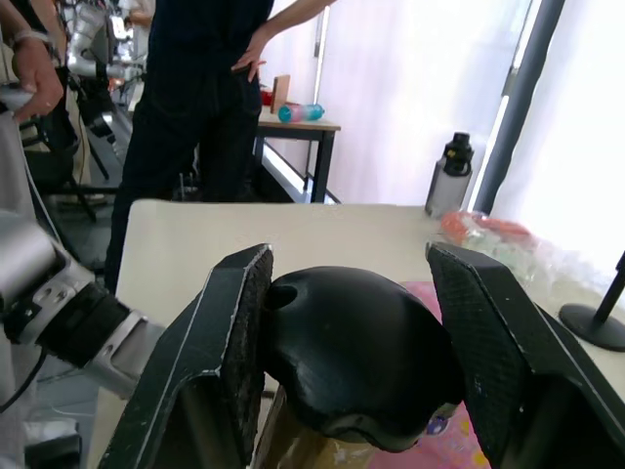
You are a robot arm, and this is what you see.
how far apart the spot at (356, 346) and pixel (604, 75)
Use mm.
1005 mm
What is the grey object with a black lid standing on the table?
A drink bottle
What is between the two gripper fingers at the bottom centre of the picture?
It is a shiny, rounded black object.
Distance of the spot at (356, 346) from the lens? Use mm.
71 mm
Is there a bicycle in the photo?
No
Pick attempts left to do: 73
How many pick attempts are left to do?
73 attempts
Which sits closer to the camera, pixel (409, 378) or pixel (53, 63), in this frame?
pixel (409, 378)
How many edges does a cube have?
12 edges
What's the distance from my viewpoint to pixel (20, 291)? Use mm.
282 mm
